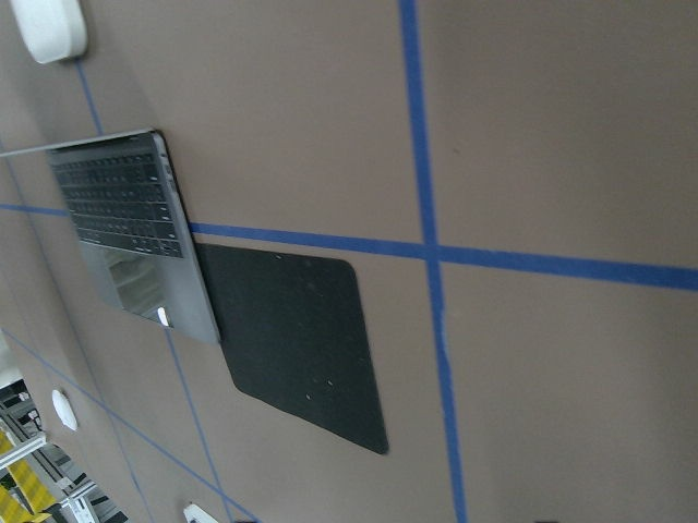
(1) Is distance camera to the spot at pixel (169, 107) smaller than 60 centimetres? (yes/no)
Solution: Yes
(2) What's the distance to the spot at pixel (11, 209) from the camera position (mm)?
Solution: Its depth is about 883 millimetres.
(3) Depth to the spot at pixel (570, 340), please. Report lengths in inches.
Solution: About 9.6 inches.
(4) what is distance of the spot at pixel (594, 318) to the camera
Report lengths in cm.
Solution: Roughly 23.2 centimetres from the viewpoint.
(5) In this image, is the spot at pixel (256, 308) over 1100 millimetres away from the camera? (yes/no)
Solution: No
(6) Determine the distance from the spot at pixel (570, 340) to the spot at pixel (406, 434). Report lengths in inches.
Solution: Just about 6.3 inches.
